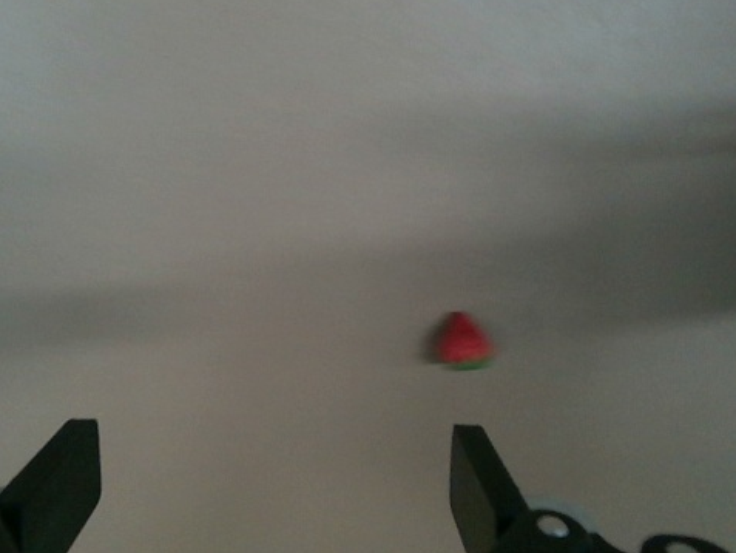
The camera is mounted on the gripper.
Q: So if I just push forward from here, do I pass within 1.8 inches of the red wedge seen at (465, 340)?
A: No
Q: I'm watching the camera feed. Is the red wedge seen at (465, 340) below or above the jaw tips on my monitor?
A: Above
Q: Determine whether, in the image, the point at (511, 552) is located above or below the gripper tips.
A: Below
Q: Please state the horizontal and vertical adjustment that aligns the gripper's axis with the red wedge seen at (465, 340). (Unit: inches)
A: Right 4.2 inches; down 1.1 inches
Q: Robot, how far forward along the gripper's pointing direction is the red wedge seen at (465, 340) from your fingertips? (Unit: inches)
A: 8.6 inches
